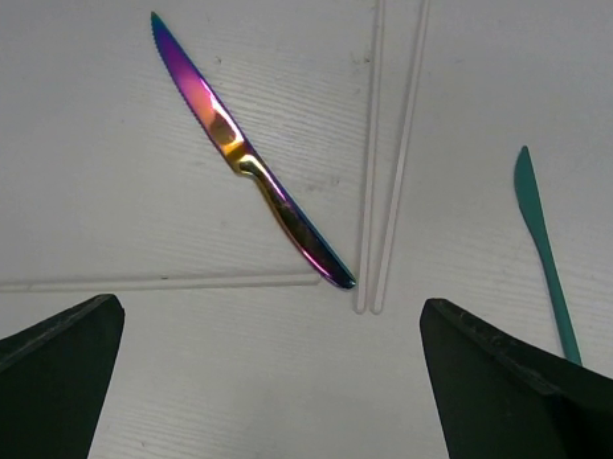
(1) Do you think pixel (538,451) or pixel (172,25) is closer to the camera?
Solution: pixel (538,451)
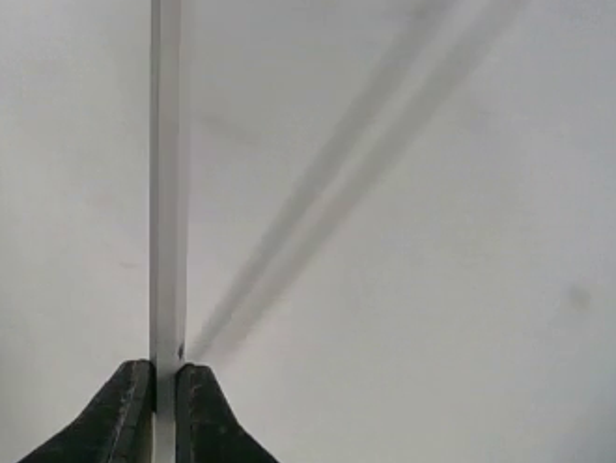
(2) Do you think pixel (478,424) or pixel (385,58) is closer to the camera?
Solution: pixel (385,58)
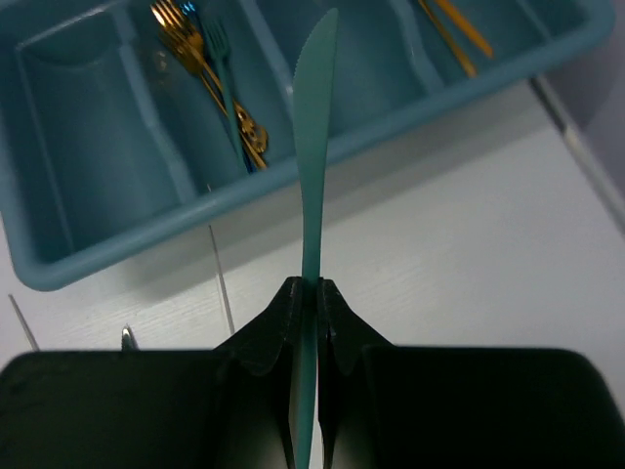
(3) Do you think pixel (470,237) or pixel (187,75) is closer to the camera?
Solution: pixel (470,237)
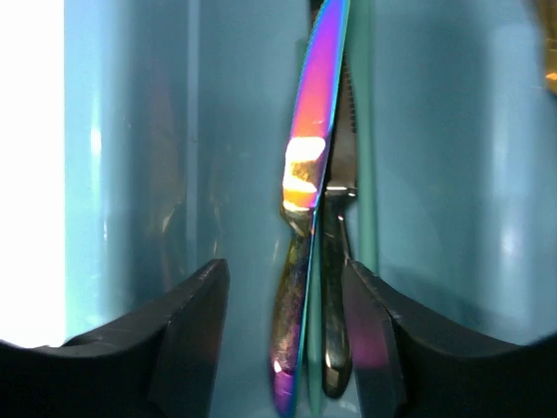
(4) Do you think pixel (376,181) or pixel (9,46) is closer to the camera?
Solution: pixel (376,181)
